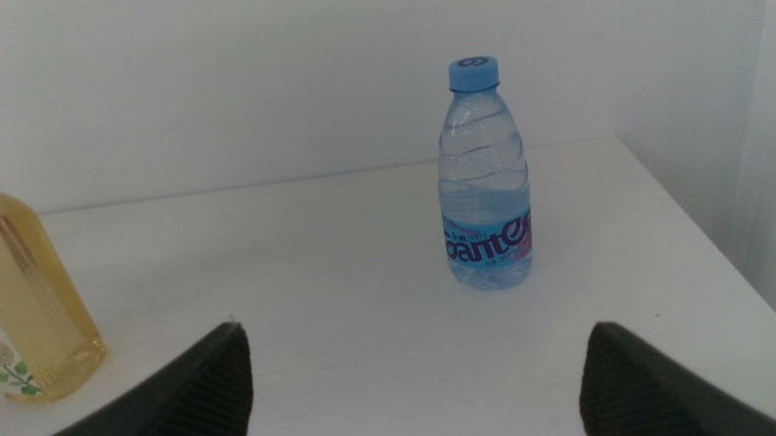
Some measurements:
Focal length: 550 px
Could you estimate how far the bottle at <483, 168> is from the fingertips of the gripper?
10.4 inches.
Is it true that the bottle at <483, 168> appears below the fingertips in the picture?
No.
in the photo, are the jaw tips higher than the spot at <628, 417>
Yes.
